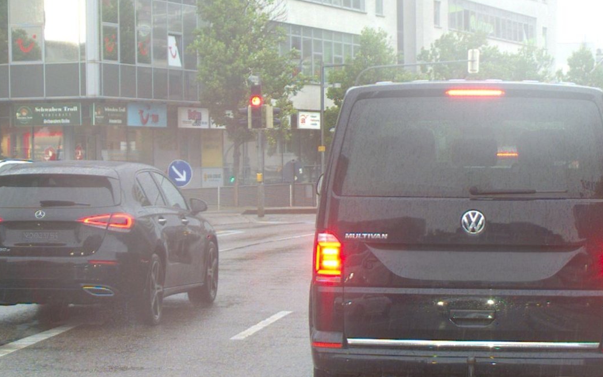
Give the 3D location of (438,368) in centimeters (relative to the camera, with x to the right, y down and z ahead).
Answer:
(74, 97, 1060)

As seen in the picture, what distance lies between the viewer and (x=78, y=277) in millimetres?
16461

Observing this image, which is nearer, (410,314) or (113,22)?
(410,314)

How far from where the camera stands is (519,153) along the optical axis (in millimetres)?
10674

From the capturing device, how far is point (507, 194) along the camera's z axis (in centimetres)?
1067

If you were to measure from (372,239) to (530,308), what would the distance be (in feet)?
3.07

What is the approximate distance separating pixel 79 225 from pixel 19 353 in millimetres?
1681

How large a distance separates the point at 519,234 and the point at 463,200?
0.36 m

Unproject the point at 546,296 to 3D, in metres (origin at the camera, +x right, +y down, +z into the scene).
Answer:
(1.33, 0.58, 10.64)

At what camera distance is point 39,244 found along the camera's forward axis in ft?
54.4

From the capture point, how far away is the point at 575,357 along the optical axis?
10597 mm

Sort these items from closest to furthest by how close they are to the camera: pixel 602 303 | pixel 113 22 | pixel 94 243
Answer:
pixel 602 303 < pixel 94 243 < pixel 113 22

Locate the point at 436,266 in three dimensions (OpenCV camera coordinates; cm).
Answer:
(71, 41, 1033)

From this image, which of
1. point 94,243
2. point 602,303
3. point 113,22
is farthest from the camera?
point 113,22

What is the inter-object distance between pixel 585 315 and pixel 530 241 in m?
0.50

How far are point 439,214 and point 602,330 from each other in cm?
108

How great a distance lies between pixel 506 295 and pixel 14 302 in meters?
6.99

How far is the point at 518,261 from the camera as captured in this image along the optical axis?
34.9 feet

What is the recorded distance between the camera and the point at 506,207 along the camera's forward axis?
10634 millimetres

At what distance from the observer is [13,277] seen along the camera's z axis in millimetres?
16531

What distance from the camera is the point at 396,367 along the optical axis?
1071 centimetres
